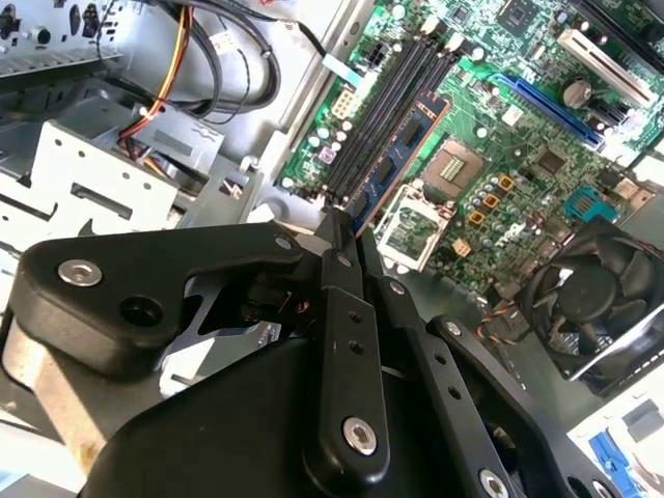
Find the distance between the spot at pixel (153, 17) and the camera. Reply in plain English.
Relative to the camera, the spot at pixel (153, 17) sits at a depth of 291 mm.
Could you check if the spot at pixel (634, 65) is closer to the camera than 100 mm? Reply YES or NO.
NO
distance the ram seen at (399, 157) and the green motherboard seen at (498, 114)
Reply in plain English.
The distance of the ram seen at (399, 157) from the green motherboard seen at (498, 114) is about 209 mm.
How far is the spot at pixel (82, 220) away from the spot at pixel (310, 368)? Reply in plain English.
The spot at pixel (82, 220) and the spot at pixel (310, 368) are 169 mm apart.
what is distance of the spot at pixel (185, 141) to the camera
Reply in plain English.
The distance between the lens and the spot at pixel (185, 141) is 281 mm.
